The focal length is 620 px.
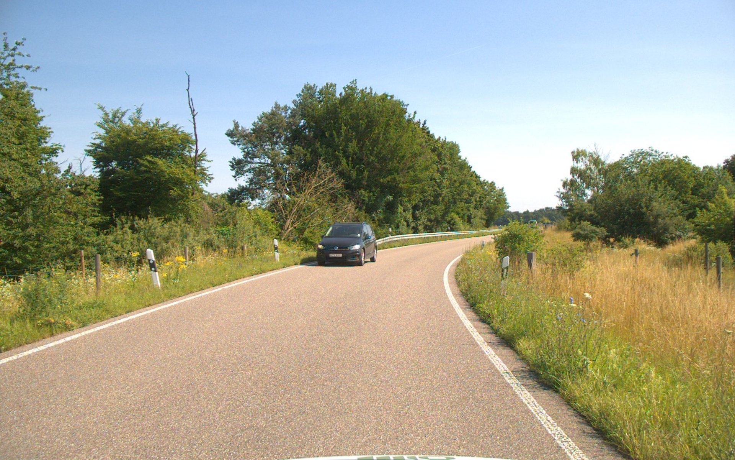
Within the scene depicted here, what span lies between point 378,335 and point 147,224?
2135 centimetres

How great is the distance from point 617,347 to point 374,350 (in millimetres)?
3097

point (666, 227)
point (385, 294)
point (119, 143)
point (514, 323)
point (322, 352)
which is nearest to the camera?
point (322, 352)

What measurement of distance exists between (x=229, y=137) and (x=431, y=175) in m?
20.8

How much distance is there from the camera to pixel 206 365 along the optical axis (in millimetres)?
6612

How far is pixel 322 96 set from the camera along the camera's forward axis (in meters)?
53.3

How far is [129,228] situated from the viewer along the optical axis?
27.2 m

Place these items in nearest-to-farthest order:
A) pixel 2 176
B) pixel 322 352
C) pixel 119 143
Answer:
pixel 322 352 → pixel 2 176 → pixel 119 143

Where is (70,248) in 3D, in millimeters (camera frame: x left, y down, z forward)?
(11524, 816, 23489)

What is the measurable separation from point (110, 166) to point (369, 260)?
14.9m

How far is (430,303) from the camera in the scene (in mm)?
12475

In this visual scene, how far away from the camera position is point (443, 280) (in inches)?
706

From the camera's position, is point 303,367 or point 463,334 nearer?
point 303,367

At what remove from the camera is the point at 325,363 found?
22.3 feet

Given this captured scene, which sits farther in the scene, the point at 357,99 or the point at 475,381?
the point at 357,99

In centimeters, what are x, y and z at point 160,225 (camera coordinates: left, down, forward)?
(931, -2, 2710)

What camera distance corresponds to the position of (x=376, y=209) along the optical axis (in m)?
48.3

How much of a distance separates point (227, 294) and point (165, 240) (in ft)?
48.1

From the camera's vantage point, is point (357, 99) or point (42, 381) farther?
point (357, 99)

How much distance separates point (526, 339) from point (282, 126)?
42.8 metres

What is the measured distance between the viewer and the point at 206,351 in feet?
24.1

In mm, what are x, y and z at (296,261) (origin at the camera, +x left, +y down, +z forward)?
(2990, 1303, 23822)

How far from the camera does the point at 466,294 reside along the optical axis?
45.2 feet
